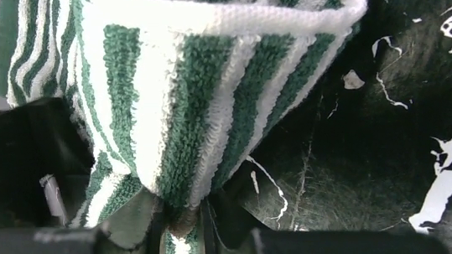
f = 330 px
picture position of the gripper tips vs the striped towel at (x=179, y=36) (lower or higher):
lower
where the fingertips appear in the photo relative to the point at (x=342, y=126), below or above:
below
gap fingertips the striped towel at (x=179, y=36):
9.0 centimetres
